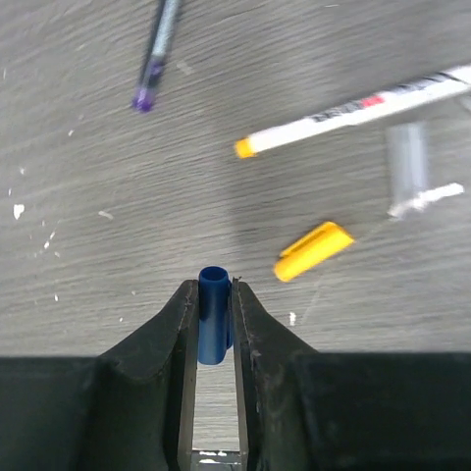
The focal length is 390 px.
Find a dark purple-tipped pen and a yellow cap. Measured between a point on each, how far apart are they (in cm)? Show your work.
Dark purple-tipped pen: at (156, 49), depth: about 18.2 cm
Yellow cap: at (312, 251), depth: about 19.1 cm
Offset in the image plane: about 12.3 cm
Depth offset = 19.1 - 18.2 = 0.9 cm
Total distance = sqrt(offset in the image plane^2 + depth offset^2) = sqrt(12.3^2 + 0.9^2) = 12.3 cm
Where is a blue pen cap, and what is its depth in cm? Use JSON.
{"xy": [212, 310], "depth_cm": 14.0}
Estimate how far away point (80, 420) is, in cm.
3.5
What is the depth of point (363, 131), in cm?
17.6
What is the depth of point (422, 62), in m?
0.161
